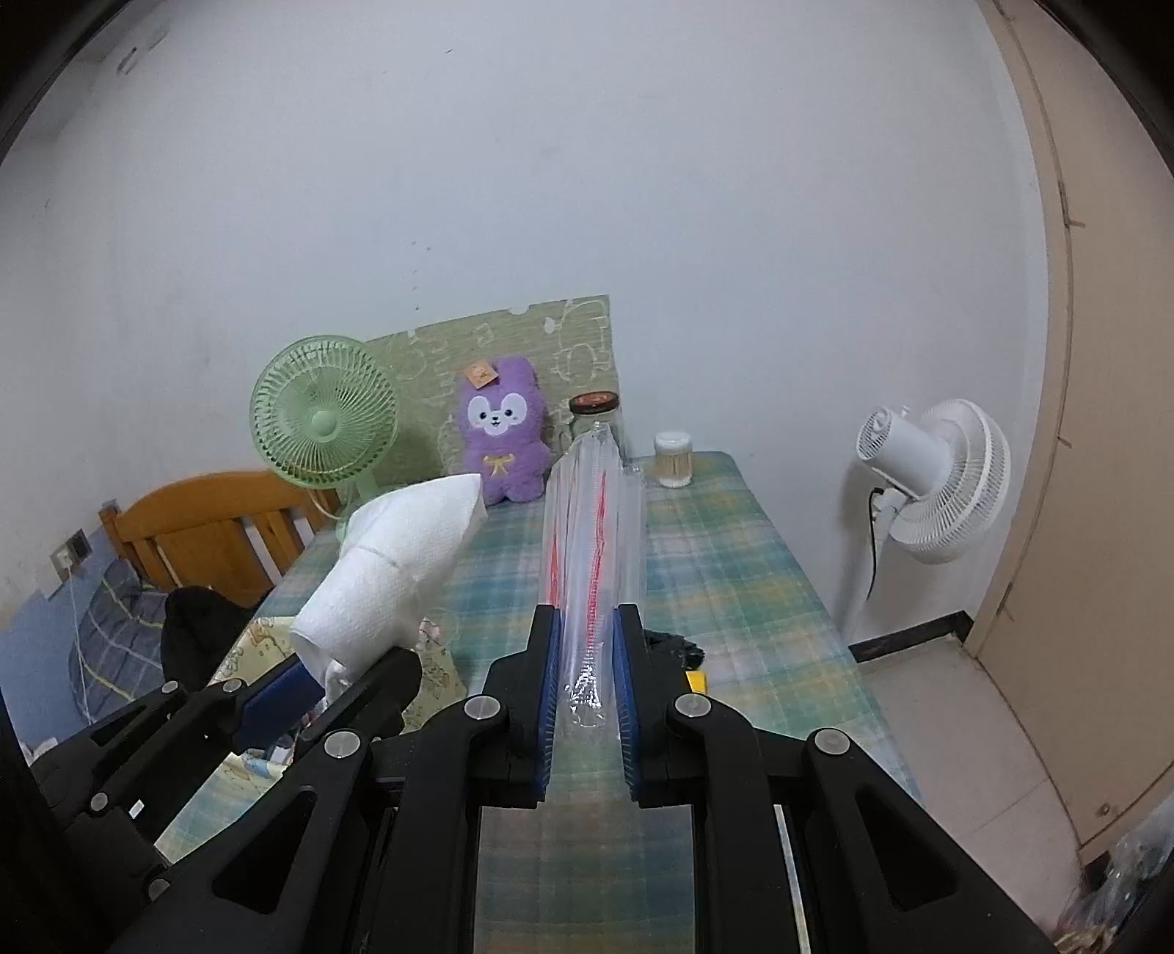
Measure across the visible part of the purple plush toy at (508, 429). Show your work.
True span ≈ 12.1 cm
Edge pixels: (463, 436), (541, 425)
Span in the image = sqrt((541 - 463)^2 + (436 - 425)^2) = 79 px
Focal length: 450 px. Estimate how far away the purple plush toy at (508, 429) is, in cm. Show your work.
Depth = focal length * true span / span in the image = 450 * 12.1 / 79 = 68.9 cm
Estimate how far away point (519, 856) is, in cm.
23.7
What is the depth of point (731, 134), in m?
0.501
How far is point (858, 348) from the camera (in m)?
0.669
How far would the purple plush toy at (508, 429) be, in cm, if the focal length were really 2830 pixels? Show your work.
Depth = focal length * true span / span in the image = 2830 * 12.1 / 79 = 433.5 cm
